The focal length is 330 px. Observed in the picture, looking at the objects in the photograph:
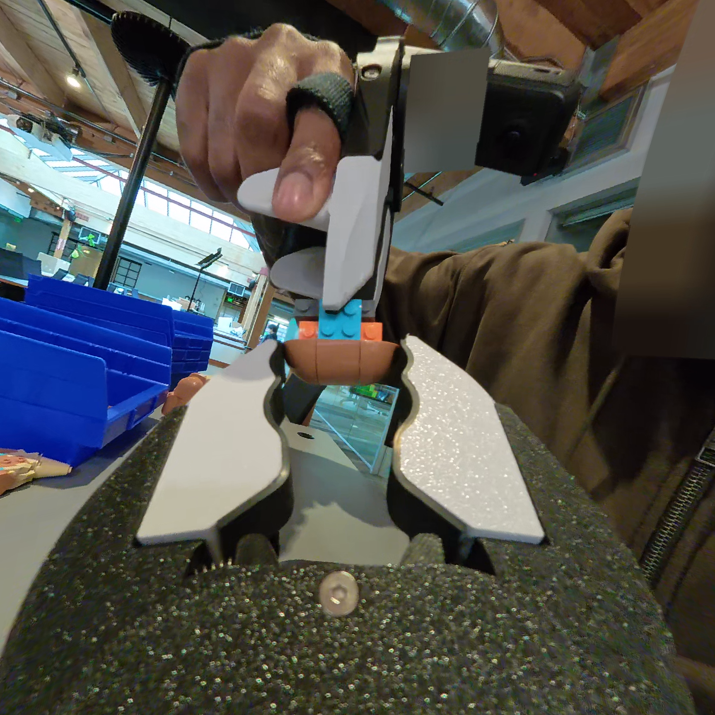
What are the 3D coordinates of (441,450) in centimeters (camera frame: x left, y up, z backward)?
(-1.9, -2.2, -7.8)

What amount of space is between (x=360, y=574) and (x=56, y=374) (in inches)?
12.27

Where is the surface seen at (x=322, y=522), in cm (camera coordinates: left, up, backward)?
(3.6, -16.9, -33.2)

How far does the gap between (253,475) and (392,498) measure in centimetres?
3.1

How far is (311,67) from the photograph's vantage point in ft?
0.48

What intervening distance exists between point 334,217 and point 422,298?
28.5 cm

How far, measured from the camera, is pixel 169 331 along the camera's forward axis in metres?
0.62

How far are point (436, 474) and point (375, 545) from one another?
299 mm

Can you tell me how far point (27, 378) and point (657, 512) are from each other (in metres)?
0.44

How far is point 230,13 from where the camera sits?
1.79 m

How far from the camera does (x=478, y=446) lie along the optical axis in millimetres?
80

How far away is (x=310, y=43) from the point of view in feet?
0.49

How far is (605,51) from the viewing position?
2.21 m

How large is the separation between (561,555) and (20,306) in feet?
1.92

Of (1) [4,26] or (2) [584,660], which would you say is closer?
(2) [584,660]

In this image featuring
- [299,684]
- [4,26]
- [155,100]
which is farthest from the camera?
[4,26]

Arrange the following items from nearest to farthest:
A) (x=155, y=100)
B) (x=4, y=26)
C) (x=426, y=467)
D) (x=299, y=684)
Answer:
(x=299, y=684) → (x=426, y=467) → (x=155, y=100) → (x=4, y=26)

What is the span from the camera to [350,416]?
13.954 ft

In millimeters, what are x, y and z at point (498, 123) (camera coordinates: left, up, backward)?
(-73, 121, -181)

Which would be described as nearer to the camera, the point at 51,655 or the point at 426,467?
the point at 51,655

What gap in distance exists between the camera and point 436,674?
0.136ft

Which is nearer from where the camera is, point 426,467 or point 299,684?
point 299,684

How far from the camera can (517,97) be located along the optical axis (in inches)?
6.66
